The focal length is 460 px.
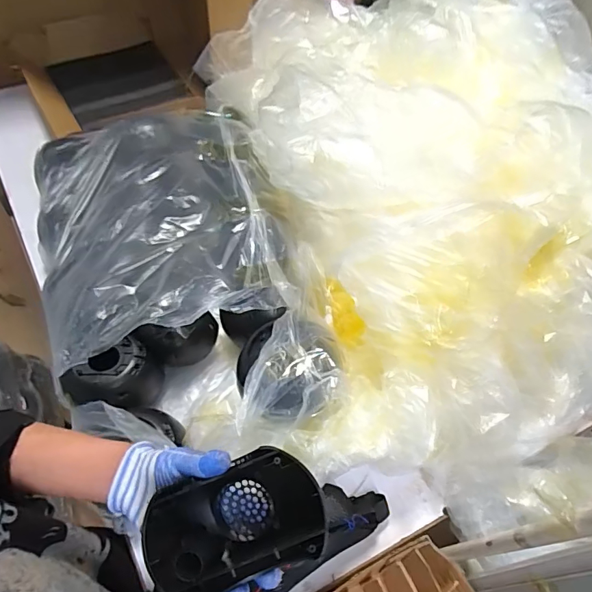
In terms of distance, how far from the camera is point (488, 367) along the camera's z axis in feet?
1.653

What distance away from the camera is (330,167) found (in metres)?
0.590

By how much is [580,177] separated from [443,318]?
0.240 meters

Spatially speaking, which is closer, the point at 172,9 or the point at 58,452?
the point at 58,452

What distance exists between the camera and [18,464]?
0.359 metres

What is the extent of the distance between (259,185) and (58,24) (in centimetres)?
69.1

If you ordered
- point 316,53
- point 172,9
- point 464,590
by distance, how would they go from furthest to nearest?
1. point 172,9
2. point 316,53
3. point 464,590

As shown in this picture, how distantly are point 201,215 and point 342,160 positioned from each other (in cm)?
22.7

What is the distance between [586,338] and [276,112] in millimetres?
502

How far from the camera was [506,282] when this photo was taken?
0.488 metres

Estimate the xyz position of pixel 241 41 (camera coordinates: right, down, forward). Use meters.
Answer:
(-0.094, -0.434, 0.899)

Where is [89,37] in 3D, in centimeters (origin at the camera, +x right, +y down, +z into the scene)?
(-46.1, -55.9, 114.7)

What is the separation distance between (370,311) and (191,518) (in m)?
0.296

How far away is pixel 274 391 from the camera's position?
1.622 ft

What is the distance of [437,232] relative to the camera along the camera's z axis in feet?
1.625

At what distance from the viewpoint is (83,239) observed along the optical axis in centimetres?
69.3

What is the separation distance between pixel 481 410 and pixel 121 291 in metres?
0.468

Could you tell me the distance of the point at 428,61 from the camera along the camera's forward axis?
2.301 ft

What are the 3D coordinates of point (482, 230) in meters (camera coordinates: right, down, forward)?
(0.188, -0.060, 0.475)

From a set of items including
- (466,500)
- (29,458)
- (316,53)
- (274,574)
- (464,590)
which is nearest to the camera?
(274,574)

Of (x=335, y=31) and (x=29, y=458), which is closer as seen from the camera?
(x=29, y=458)

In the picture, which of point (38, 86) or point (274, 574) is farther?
point (38, 86)

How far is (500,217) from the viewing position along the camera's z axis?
1.548ft
